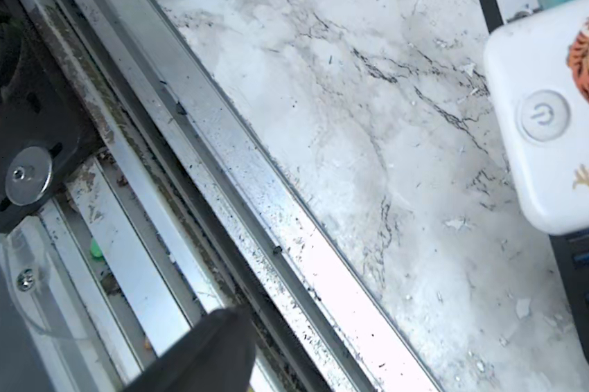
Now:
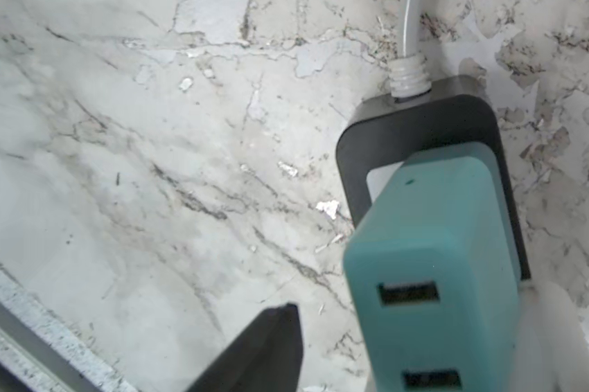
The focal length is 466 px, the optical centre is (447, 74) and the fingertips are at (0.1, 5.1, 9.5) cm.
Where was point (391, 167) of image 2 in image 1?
out of view
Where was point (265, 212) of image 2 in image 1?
[423, 75]
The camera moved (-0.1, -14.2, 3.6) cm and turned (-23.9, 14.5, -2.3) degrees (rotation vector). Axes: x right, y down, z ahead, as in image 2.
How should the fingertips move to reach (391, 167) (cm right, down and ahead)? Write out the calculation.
Match in image 1: out of view, so can't triangulate
Estimated depth ~ 13.7 cm
Right of the camera = (x - centre x) * depth / focal length = (391 - 447) * 13.7 / 466 = -1.6 cm
Down from the camera = (y - centre y) * depth / focal length = (167 - 74) * 13.7 / 466 = 2.7 cm
From the fingertips = (right, down, depth) - fingertips = (-1.6, 2.7, 13.7) - (0.1, 5.1, 9.5) = (-1.7, -2.4, 4.2) cm
Between the fingers? no
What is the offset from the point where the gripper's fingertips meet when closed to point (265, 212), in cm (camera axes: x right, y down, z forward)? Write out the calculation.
Match in image 1: (423, 75)
Lens distortion: small
Without the rotation = (423, 75) rotated by (23.9, -14.5, 2.3) degrees = (295, -142)
Disparity in y = -142 - 212 = -354 px
Pixels from centre = -142 - 74 = -216 px
Depth = (focal length * move down - pixels from centre * move ahead) / disparity = (466 * (-14.2) - (-216) * 3.6) / (-354) = (-6617.2 - (-777.6)) / (-354) = -5839.6 / (-354) = 16.5 cm
Right of the camera ~ -6.5 cm
Down from the camera ~ 4.6 cm
From the fingertips = (right, down, depth) - fingertips = (-6.5, 4.6, 16.5) - (0.1, 5.1, 9.5) = (-6.6, -0.5, 7.0) cm
Between the fingers? no
